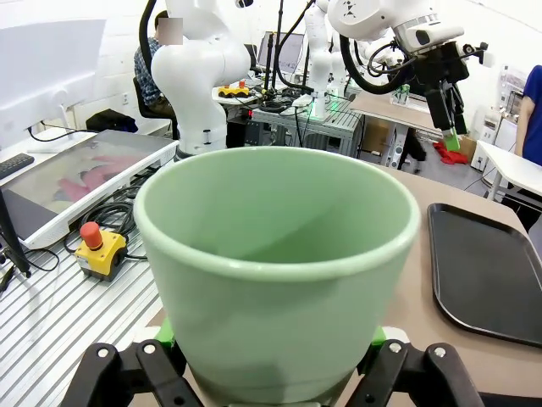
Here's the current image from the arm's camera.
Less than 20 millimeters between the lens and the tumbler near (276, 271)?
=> no
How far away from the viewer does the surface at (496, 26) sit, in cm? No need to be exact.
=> ~311 centimeters
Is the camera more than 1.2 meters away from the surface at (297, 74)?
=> yes
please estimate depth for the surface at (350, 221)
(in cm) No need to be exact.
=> ~12 centimeters
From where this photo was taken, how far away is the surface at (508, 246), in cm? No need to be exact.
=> ~48 centimeters
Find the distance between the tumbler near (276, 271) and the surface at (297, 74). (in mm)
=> ~2535 millimeters
